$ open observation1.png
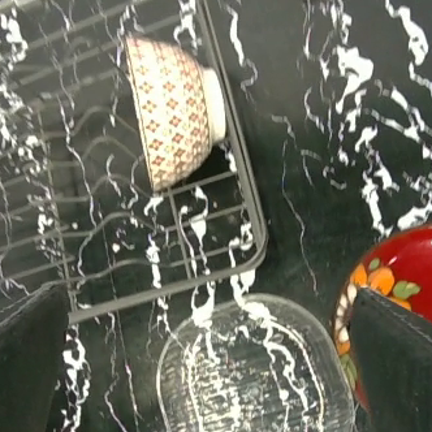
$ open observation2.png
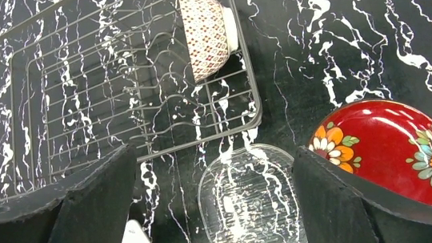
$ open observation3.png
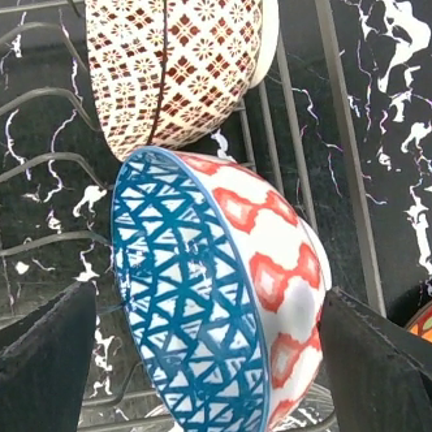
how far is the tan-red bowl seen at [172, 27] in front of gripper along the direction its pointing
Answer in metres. about 0.072 m
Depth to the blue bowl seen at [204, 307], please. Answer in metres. about 0.224 m
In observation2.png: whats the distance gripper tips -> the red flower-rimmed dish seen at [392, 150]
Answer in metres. about 0.296 m
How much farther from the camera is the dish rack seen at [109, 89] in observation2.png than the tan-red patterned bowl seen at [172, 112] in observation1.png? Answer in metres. 0.191 m
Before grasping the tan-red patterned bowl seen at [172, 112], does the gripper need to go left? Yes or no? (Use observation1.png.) yes
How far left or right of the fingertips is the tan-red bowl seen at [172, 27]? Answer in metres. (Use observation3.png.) left: 0.010 m
